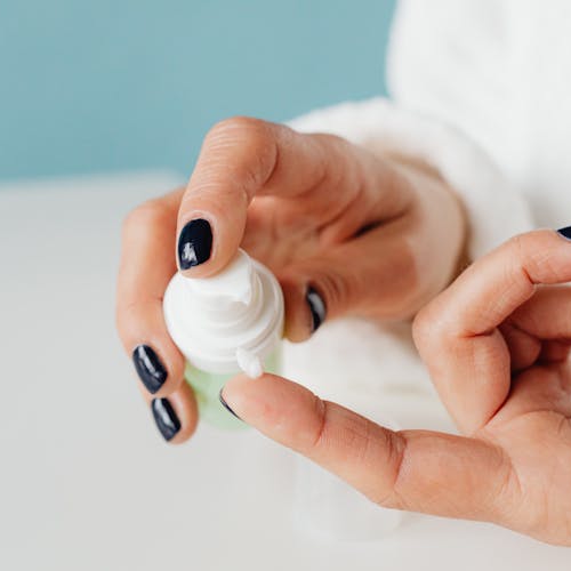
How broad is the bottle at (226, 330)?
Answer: 0.035 m
